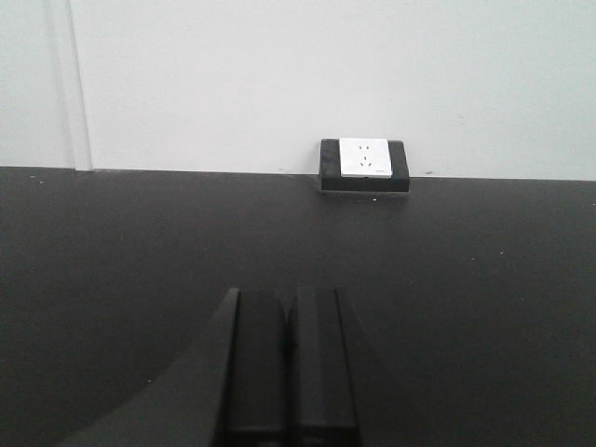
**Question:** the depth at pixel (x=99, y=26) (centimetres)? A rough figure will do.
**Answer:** I'd say 74 centimeters.

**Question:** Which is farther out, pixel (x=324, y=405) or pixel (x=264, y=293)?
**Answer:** Pixel (x=264, y=293) is further away.

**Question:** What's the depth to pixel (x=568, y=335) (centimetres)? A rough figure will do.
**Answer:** It's 41 centimeters away.

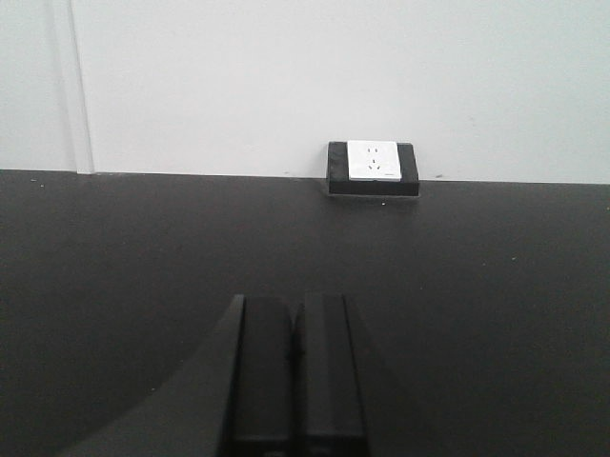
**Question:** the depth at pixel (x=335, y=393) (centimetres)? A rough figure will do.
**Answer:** I'd say 8 centimeters.

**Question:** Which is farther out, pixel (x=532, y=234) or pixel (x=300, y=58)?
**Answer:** Pixel (x=300, y=58) is further away.

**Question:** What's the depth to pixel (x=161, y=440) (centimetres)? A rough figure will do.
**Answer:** It's 7 centimeters away.

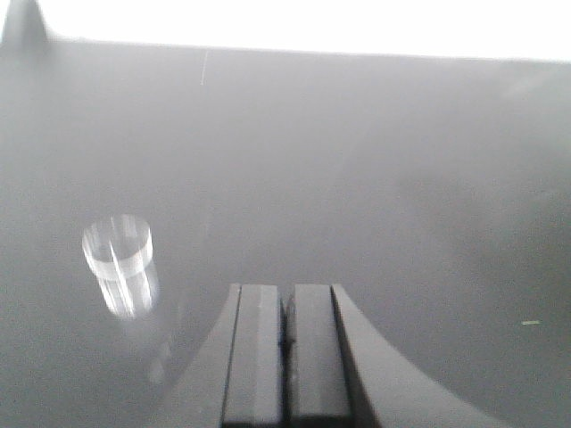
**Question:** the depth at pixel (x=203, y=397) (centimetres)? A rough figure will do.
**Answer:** I'd say 7 centimeters.

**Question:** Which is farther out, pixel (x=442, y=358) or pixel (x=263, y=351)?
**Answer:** Pixel (x=442, y=358) is further away.

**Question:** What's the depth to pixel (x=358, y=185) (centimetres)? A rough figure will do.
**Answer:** It's 49 centimeters away.

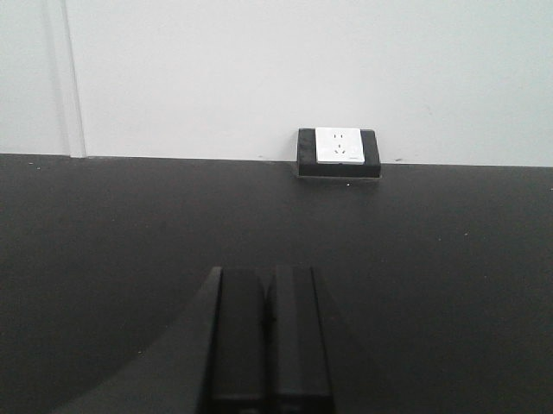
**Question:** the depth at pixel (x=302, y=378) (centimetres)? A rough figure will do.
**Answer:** I'd say 8 centimeters.

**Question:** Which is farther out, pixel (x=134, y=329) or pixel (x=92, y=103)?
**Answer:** Pixel (x=92, y=103) is further away.

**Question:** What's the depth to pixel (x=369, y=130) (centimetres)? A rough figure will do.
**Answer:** It's 80 centimeters away.

